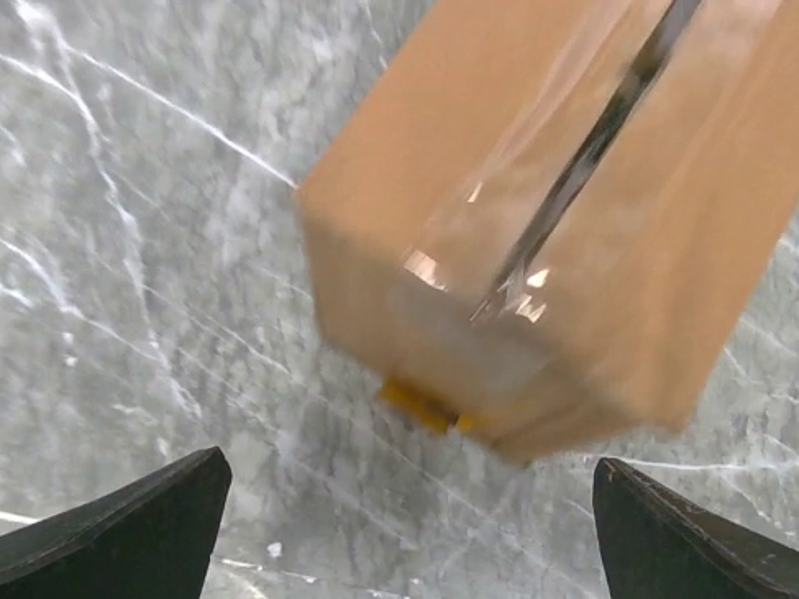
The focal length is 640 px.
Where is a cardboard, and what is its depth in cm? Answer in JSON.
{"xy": [557, 296], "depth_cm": 15.9}
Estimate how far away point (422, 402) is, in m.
0.271
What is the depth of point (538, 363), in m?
0.167
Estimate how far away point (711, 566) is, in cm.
8.6
